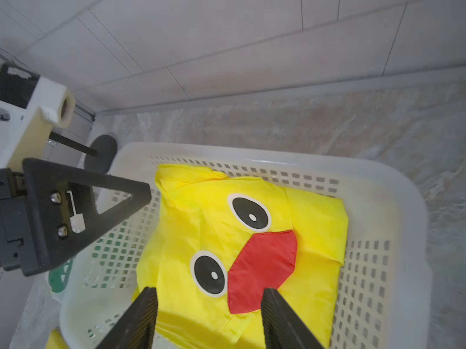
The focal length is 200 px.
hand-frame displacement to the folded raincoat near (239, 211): right: 4 cm / down: 6 cm / forward: 14 cm
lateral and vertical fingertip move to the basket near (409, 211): right: 13 cm / up: 1 cm
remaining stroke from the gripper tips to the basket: 5 cm
